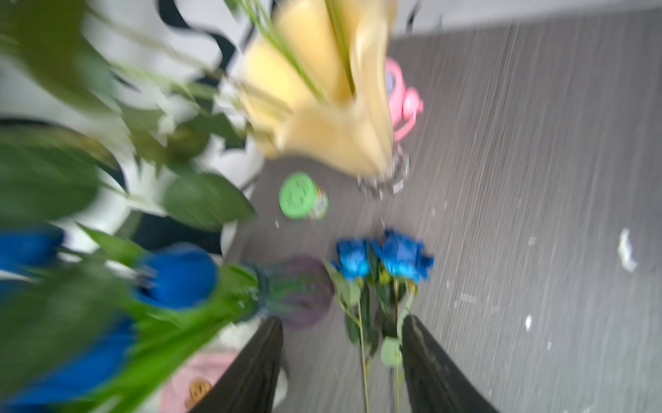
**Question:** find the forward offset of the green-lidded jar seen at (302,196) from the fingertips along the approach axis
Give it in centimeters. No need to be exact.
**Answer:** Approx. 27 cm.

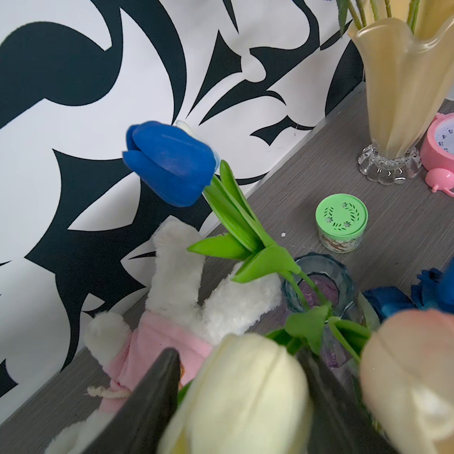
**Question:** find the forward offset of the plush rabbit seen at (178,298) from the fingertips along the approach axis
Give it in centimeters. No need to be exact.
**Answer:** Approx. 18 cm.

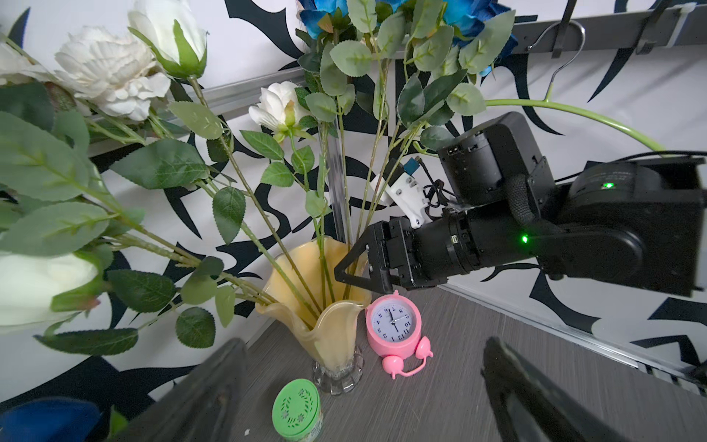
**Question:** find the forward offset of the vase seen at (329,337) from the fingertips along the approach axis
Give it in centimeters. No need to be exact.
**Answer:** Approx. 14 cm.

